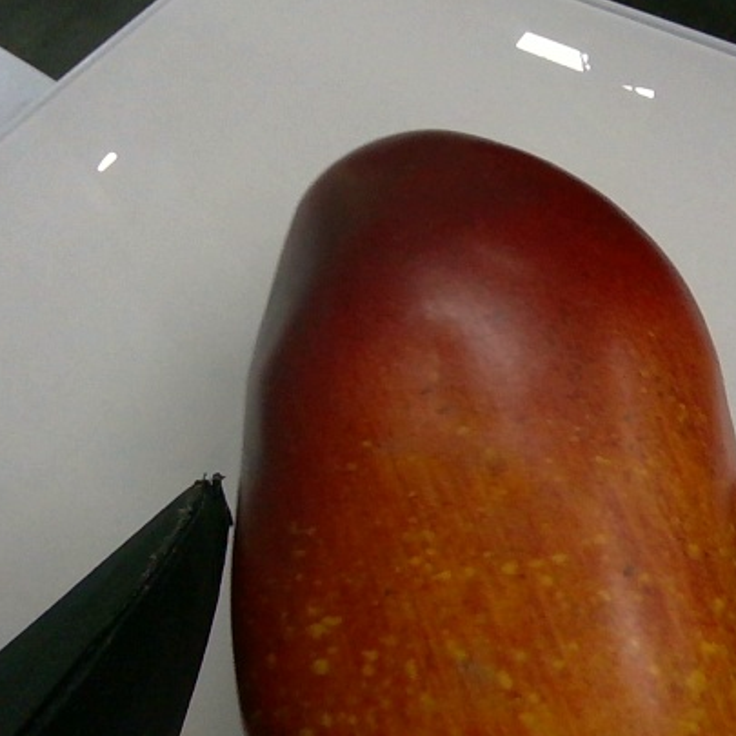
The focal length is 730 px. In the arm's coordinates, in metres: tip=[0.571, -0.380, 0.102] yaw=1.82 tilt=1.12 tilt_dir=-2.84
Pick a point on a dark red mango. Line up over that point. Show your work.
Dark red mango: at (489, 469)
Going straight down, the gripper lands at: (518, 484)
Error right in the picture ≈ -0.001 m
Error up in the picture ≈ -0.010 m (as if seen from straight overhead; perspective puts the point's pixel above the landing spot)
Picture right, in the arm's axes = (cos(yaw), sin(yaw)) = (cos(1.82), sin(1.82)) = (-0.247, 0.969)
Picture up, in the arm's axes = (-sin(yaw), cos(yaw)) = (-0.969, -0.247)
Move = error right · picture right + error up · picture up = -0.001 · (-0.247, 0.969) + (-0.010) · (-0.969, -0.247) = (0.010, 0.002) m
Goal = tip + move = (0.571, -0.380) + (0.010, 0.002) = (0.581, -0.378) m
Length of the move = √(0.010² + 0.002²) = 0.010 m
Lined up before the move (within 0.02 m)? 0.010 < 0.02, so yes
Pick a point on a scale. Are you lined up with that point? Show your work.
Scale: at (73, 322)
Going straight down, the gripper lands at: (518, 484)
Error right in the picture ≈ -0.104 m
Error up in the picture ≈ 0.061 m
Picture right, in the arm's axes = (cos(yaw), sin(yaw)) = (cos(1.82), sin(1.82)) = (-0.247, 0.969)
Picture up, in the arm's axes = (-sin(yaw), cos(yaw)) = (-0.969, -0.247)
Move = error right · picture right + error up · picture up = -0.104 · (-0.247, 0.969) + 0.061 · (-0.969, -0.247) = (-0.033, -0.116) m
Goal = tip + move = (0.571, -0.380) + (-0.033, -0.116) = (0.538, -0.496) m
Length of the move = √((-0.033)² + (-0.116)²) = 0.121 m
Lined up (within 0.02 m)? 0.121 ≥ 0.02, so no
